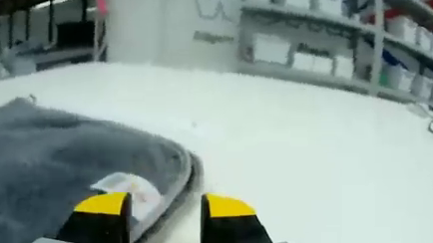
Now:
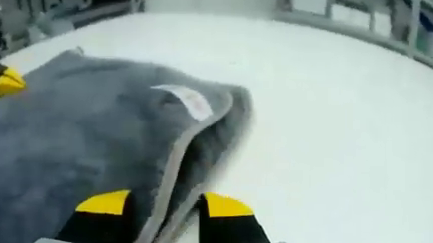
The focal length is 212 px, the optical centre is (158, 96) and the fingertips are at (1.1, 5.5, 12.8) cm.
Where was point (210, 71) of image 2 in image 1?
[167, 131]
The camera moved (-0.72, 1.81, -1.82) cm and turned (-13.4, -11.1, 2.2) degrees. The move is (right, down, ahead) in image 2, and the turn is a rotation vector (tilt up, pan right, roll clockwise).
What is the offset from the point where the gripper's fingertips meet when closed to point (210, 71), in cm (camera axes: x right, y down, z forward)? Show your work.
In image 1: (167, 131)
Lens distortion: too large to triangulate
Depth by eye ≈ 31.2 cm
Right of the camera = (x − centre x) × depth ÷ focal length = (210 − 158) × 31.2 ÷ 212 = 7.7 cm
Down from the camera = (y − centre y) × depth ÷ focal length = (71 − 96) × 31.2 ÷ 212 = -3.7 cm
From the fingertips = (right, down, depth) − fingertips = (7.7, -3.7, 31.2) − (1.1, 5.5, 12.8) = (6.6, -9.2, 18.4) cm
Between the fingers? no
